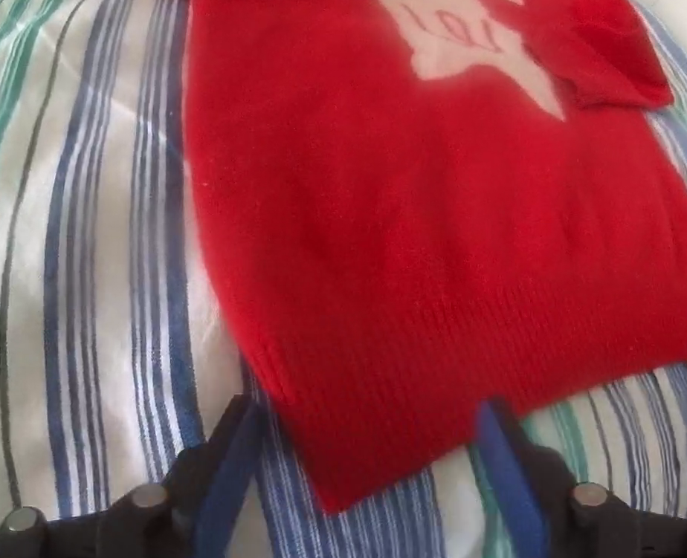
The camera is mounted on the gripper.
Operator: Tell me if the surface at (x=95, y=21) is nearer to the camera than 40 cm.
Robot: Yes
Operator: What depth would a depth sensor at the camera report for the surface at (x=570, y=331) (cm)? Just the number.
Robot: 17.1
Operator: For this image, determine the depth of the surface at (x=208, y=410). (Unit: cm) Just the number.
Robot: 11.7
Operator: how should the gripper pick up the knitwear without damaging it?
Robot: pinch a fold gently, lift slowly, avoid snagging
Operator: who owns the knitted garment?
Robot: Can't tell who owns it from the photo.
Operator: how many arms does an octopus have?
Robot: eight
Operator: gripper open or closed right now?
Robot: open
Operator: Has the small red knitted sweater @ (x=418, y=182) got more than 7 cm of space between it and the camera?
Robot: Yes
